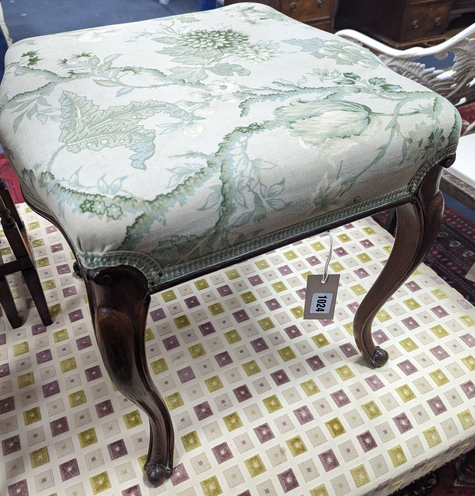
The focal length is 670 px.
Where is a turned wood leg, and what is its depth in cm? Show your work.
Position in the image: (128, 353)
Endpoints: (106, 268), (165, 478)
Apparent size = sqrt((165 - 106)**2 + (478 - 268)**2) = 218 px
Real size ~ 26.1 cm
Depth = focal length * real size / apparent size = 670 * 26.1 / 218 = 80.2 cm
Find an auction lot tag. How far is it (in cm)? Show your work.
Position in the image: (320, 297)
Endpoints: (315, 318), (328, 274)
Apparent size = sqrt((328 - 315)**2 + (318 - 274)**2) = 46 px
Real size ~ 7.0 cm
Depth = focal length * real size / apparent size = 670 * 7.0 / 46 = 102.0 cm
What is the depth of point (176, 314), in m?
1.32
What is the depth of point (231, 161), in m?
0.78
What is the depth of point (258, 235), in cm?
82.2
